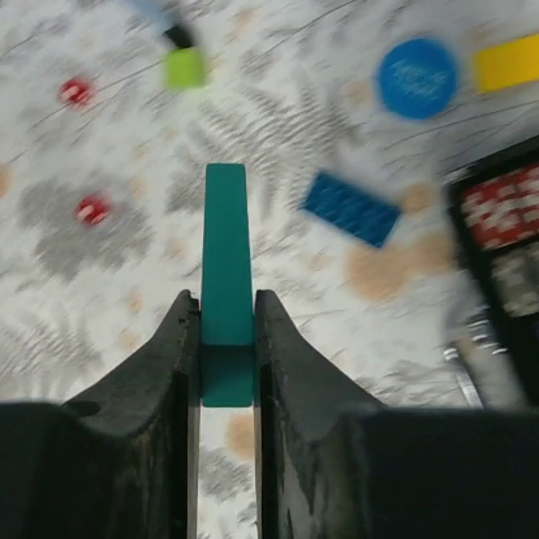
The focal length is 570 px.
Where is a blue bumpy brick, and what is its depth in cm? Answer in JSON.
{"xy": [335, 201], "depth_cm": 38.5}
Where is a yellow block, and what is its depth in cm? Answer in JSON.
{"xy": [535, 56], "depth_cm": 32.7}
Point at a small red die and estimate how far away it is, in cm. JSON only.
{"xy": [94, 207], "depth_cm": 45.1}
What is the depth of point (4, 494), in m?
0.031
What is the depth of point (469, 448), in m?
0.032
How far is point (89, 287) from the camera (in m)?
0.480
